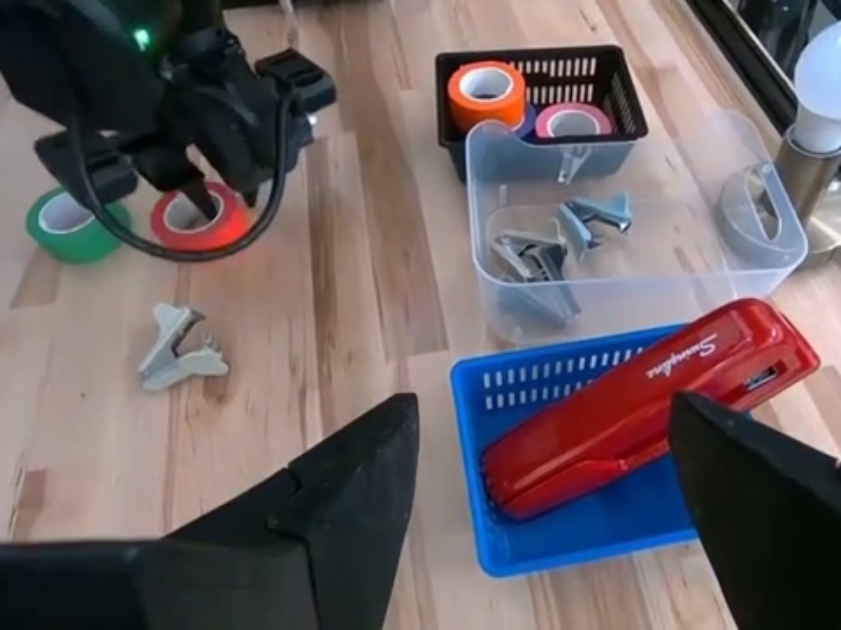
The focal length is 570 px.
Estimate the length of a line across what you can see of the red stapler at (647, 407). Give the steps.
Actual size ~ 16.2 cm
Edges: (492, 495), (790, 327)
Apparent size = sqrt((790 - 492)**2 + (495 - 327)**2) = 342 px
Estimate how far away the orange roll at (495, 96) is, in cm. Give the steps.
Actual size ~ 5.9 cm
Edges: (448, 96), (524, 96)
Apparent size = 524 - 448 = 76 px
Depth = focal length * actual size / apparent size = 570 * 5.9 / 76 = 44.2 cm
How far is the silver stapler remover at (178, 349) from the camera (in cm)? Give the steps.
Actual size ~ 5.1 cm
Edges: (166, 304), (186, 379)
Apparent size = sqrt((186 - 166)**2 + (379 - 304)**2) = 78 px
Depth = focal length * actual size / apparent size = 570 * 5.1 / 78 = 37.3 cm
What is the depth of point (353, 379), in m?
0.375
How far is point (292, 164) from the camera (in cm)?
34.7
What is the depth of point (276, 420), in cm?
36.0
